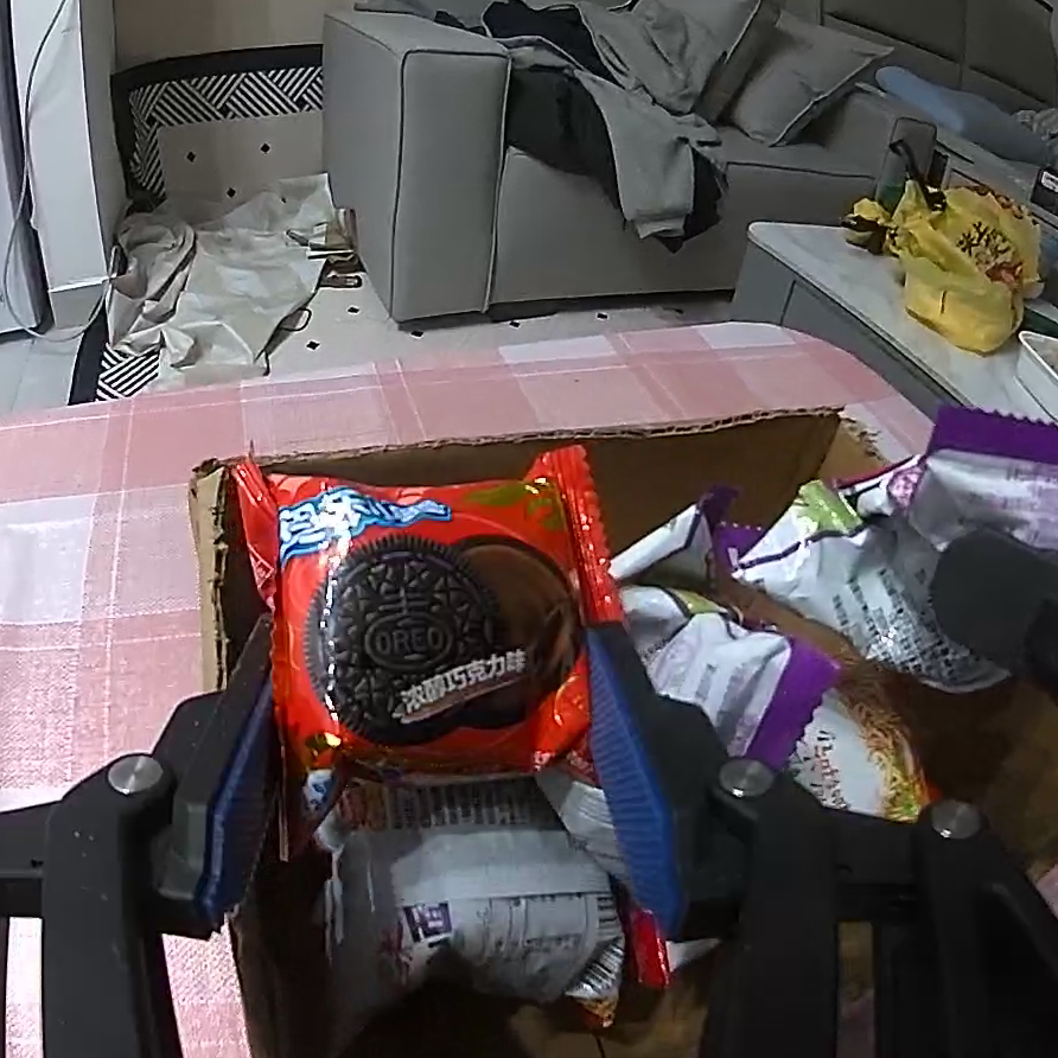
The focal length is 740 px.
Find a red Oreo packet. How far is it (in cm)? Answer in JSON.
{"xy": [432, 612], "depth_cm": 10.2}
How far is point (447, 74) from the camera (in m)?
1.572
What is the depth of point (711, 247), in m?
2.054
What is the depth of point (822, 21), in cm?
249.0
